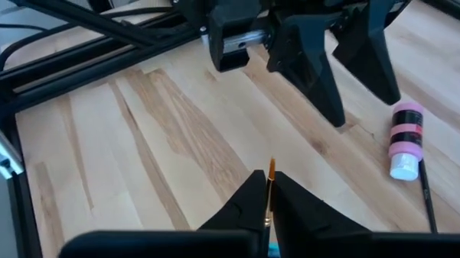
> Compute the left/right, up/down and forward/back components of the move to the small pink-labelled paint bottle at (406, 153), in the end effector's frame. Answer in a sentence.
Go 171 mm to the right, 58 mm down and 160 mm forward.
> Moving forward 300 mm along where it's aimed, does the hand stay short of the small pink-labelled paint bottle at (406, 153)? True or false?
False
